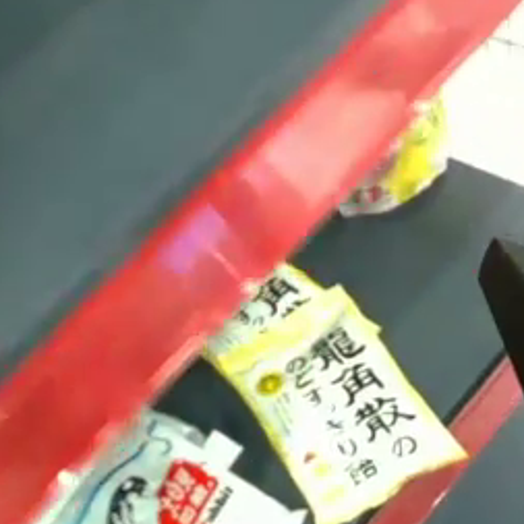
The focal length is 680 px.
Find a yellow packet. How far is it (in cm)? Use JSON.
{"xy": [361, 435], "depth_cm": 56.1}
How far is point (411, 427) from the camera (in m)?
0.551
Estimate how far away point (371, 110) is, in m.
0.248
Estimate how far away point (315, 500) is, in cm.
55.1
